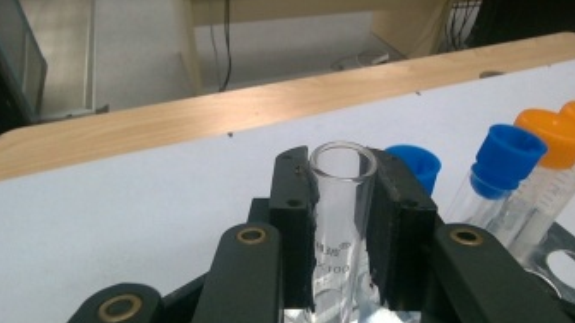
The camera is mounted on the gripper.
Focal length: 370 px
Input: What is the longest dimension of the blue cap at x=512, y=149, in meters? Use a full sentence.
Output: Based on the photo, the length of the blue cap at x=512, y=149 is estimated at 0.023 m.
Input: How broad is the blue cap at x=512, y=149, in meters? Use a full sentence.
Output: The blue cap at x=512, y=149 is roughly 0.015 m across.
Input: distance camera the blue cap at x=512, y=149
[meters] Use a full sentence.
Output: From the viewpoint of this photo, the blue cap at x=512, y=149 is 0.104 m away.
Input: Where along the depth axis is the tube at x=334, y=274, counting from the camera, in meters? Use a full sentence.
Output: The z-distance from the camera to the tube at x=334, y=274 is 0.092 m.
